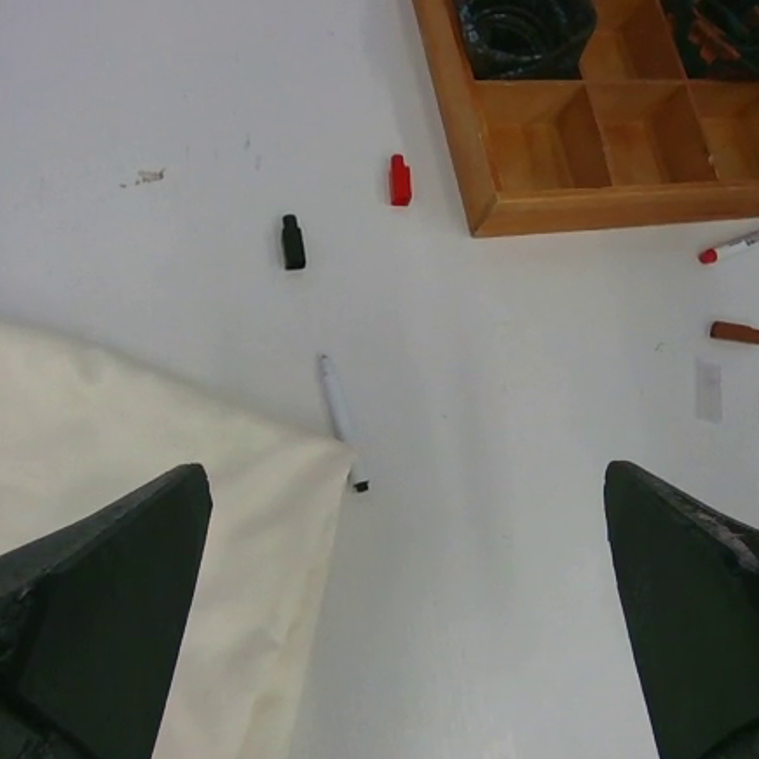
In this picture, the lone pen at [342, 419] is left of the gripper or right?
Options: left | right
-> left
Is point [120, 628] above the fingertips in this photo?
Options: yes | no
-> no
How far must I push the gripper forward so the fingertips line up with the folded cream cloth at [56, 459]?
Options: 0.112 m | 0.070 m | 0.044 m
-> 0.112 m
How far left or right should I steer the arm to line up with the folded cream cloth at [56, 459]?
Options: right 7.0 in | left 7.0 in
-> left 7.0 in
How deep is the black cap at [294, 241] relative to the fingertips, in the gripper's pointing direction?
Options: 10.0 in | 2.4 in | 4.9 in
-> 10.0 in
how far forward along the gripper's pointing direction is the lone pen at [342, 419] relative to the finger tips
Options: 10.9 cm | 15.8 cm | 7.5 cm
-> 15.8 cm
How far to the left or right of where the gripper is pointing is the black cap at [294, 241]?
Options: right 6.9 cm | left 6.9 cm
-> left 6.9 cm
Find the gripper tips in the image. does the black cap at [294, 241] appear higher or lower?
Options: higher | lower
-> higher
